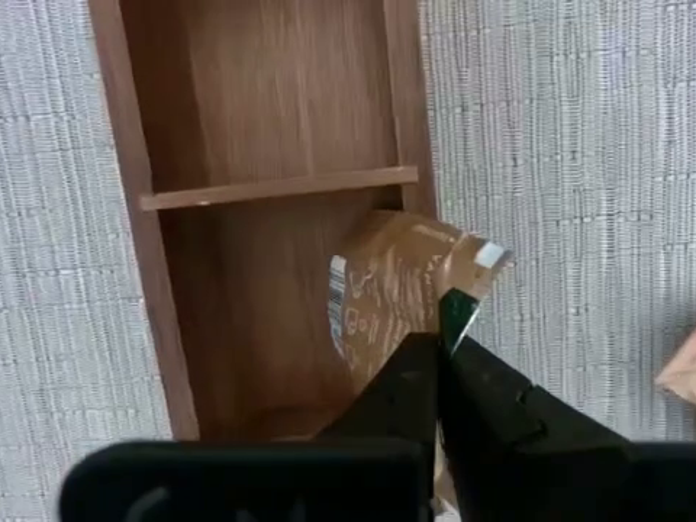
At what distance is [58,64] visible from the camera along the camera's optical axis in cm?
17.2

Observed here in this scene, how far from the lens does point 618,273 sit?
0.159m

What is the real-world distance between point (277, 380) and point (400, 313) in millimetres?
86

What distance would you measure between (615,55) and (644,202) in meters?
0.050

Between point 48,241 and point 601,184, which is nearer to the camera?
point 601,184

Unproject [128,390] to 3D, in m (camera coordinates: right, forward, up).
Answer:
(-0.084, 0.188, -0.050)

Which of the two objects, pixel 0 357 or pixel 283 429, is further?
pixel 0 357

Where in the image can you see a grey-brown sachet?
(395, 299)

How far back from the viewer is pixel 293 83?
0.160 m

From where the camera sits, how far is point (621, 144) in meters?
0.153

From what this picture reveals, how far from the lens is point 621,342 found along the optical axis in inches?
6.39

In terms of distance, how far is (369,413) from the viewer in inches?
2.56

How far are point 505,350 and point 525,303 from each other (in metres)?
0.019

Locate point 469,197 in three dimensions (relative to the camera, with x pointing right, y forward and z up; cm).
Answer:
(4.3, 16.2, 2.2)

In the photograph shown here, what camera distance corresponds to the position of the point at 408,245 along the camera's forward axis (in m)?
0.109

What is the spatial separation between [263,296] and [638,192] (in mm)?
137

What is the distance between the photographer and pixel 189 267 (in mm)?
168

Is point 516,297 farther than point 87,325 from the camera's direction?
No
